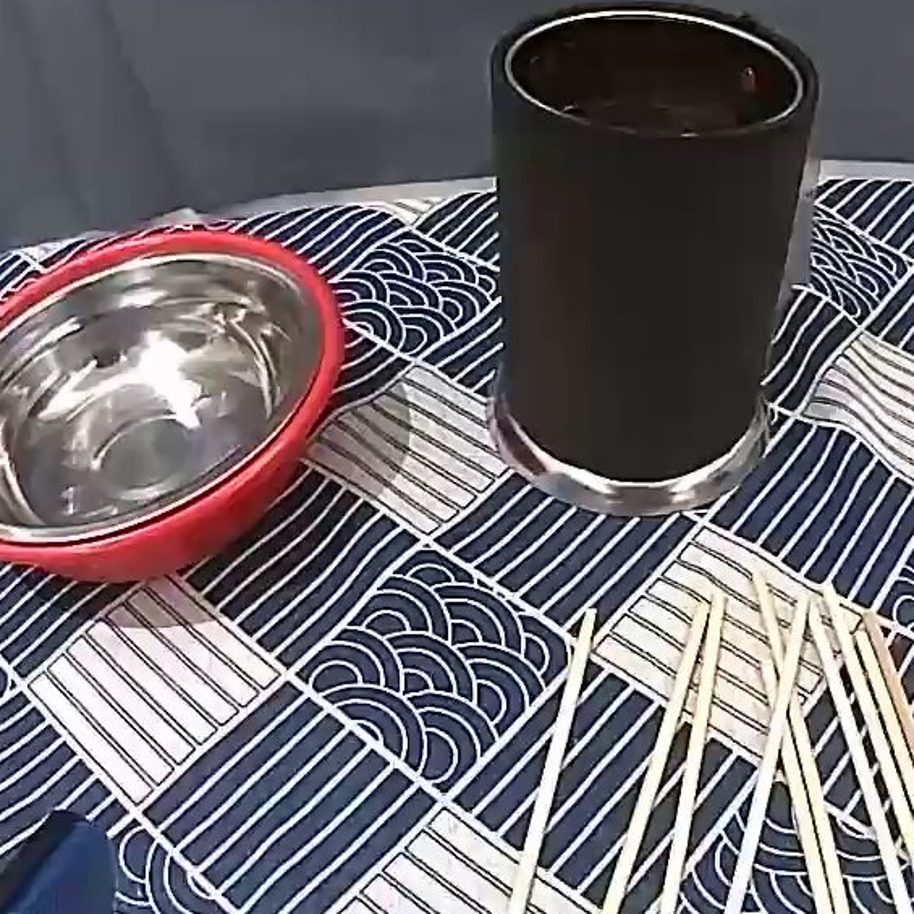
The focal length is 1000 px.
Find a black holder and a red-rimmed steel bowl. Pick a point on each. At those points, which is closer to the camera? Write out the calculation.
Black holder: pixel (652, 133), depth ≈ 26.8 cm
Red-rimmed steel bowl: pixel (122, 418), depth ≈ 40.8 cm
Comparison: 26.8 < 40.8
Answer: black holder
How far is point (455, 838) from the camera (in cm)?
31.1
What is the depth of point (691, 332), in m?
0.327
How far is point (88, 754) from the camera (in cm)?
33.1
